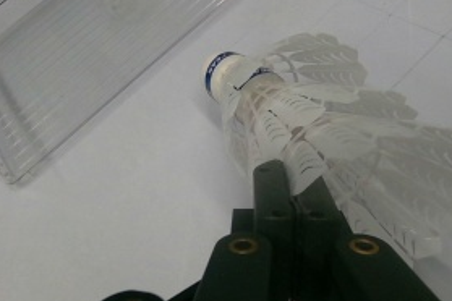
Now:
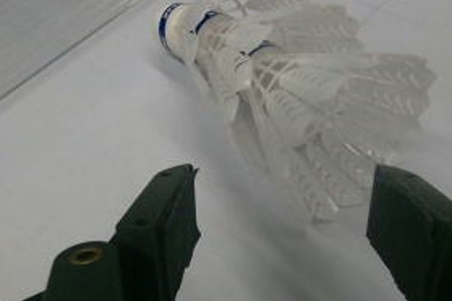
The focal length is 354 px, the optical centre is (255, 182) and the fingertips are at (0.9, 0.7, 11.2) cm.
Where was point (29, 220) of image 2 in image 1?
[90, 261]
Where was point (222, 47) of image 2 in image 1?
[265, 111]
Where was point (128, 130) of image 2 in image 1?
[174, 176]
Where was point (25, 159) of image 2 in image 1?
[87, 198]
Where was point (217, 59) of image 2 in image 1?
[257, 121]
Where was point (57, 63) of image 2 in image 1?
[116, 100]
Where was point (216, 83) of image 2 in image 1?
[250, 146]
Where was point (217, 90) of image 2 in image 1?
[249, 153]
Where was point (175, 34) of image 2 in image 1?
[221, 83]
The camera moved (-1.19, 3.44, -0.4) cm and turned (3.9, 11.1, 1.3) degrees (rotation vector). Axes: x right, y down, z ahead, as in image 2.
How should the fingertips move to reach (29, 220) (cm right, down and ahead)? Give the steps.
Same point in image 1: (90, 261)
Lens distortion: small
Corrected for the turn = (90, 261) rotated by (-3.9, -11.1, -1.3) degrees = (-5, 303)
Shift in y = 303 - 220 = 83 px
Pixels from centre = 303 - 182 = 121 px
Depth = (focal length × move down - pixels from centre × move ahead) / shift = (354 × 3.44 - 121 × (-0.4)) / 83 = (1217.76 - (-48.4)) / 83 = 1266.16 / 83 = 15.3 cm
Right of the camera = (x - centre x) × depth / focal length = (29 - 255) × 15.3 / 354 = -9.8 cm
Down from the camera = (y - centre y) × depth / focal length = (220 - 182) × 15.3 / 354 = 1.6 cm
From the fingertips = (right, down, depth) - fingertips = (-9.8, 1.6, 15.3) - (0.9, 0.7, 11.2) = (-10.7, 0.9, 4.1) cm
Would closing now pinch that exact spot? no
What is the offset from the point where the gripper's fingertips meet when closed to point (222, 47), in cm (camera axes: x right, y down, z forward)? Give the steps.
Same point in image 1: (265, 111)
Lens distortion: small
Corrected for the turn = (265, 111) rotated by (-3.9, -11.1, -1.3) degrees = (195, 136)
Shift in y = 136 - 47 = 89 px
Pixels from centre = 136 - 182 = -46 px
Depth = (focal length × move down - pixels from centre × move ahead) / shift = (354 × 3.44 - (-46) × (-0.4)) / 89 = (1217.76 - 18.4) / 89 = 1199.36 / 89 = 13.5 cm
Right of the camera = (x - centre x) × depth / focal length = (222 - 255) × 13.5 / 354 = -1.3 cm
Down from the camera = (y - centre y) × depth / focal length = (47 - 182) × 13.5 / 354 = -5.1 cm
From the fingertips = (right, down, depth) - fingertips = (-1.3, -5.1, 13.5) - (0.9, 0.7, 11.2) = (-2.2, -5.8, 2.3) cm
Would closing now pinch that exact spot? no
